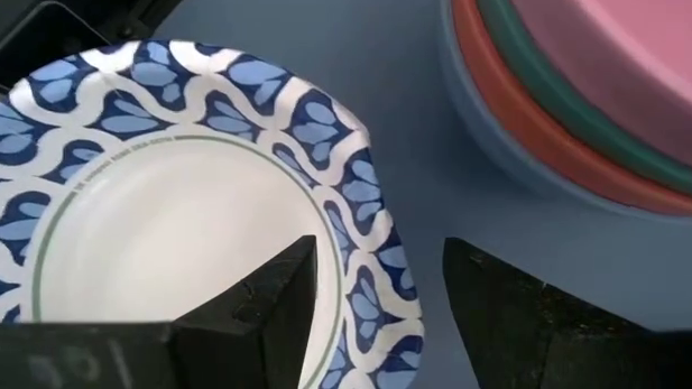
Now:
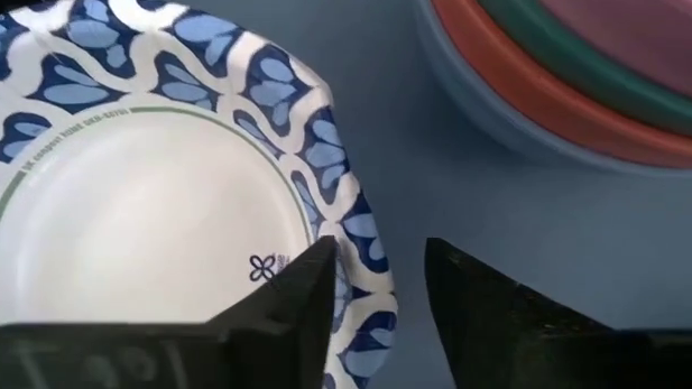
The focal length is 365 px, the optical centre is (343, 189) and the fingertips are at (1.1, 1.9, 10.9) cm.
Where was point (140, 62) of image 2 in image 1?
[192, 98]
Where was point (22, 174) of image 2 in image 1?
[74, 194]
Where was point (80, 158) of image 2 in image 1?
[126, 180]
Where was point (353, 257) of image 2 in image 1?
[386, 285]
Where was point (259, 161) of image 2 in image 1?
[293, 189]
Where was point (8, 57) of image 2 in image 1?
[77, 93]
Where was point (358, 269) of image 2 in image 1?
[390, 296]
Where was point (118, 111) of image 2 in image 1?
[164, 138]
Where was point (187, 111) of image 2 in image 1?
[228, 140]
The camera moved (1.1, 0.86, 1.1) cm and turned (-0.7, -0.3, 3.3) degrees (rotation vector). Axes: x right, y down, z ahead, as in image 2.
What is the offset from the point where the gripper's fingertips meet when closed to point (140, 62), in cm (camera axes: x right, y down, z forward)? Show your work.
Match in image 1: (192, 98)
Lens distortion: small
With the camera's turn undone = (192, 98) rotated by (0.7, 0.3, -3.3) degrees = (189, 102)
Disparity in x = 189 - 140 = 49 px
Pixels from centre = 189 - 343 = -154 px
Depth = (focal length · move right - pixels from centre · move ahead) / disparity = (365 · 1.1 - (-154) · 1.1) / 49 = (401.5 - (-169.4)) / 49 = 570.9 / 49 = 11.7 cm
Right of the camera = (x - centre x) · depth / focal length = (140 - 343) · 11.7 / 365 = -6.5 cm
Down from the camera = (y - centre y) · depth / focal length = (62 - 189) · 11.7 / 365 = -4.1 cm
From the fingertips = (right, down, depth) - fingertips = (-6.5, -4.1, 11.7) - (1.1, 1.9, 10.9) = (-7.6, -6.0, 0.8) cm
Between the fingers? no
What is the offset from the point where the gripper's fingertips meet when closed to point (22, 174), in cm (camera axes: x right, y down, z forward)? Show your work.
Match in image 1: (74, 194)
Lens distortion: small
With the camera's turn undone = (74, 194) rotated by (0.7, 0.3, -3.3) degrees = (78, 205)
Disparity in x = 78 - 22 = 56 px
Pixels from centre = 78 - 343 = -265 px
Depth = (focal length · move right - pixels from centre · move ahead) / disparity = (365 · 1.1 - (-265) · 1.1) / 56 = (401.5 - (-291.5)) / 56 = 693 / 56 = 12.4 cm
Right of the camera ≈ -11.1 cm
Down from the camera ≈ -0.5 cm
From the fingertips = (right, down, depth) - fingertips = (-11.1, -0.5, 12.4) - (1.1, 1.9, 10.9) = (-12.2, -2.4, 1.5) cm
Between the fingers? no
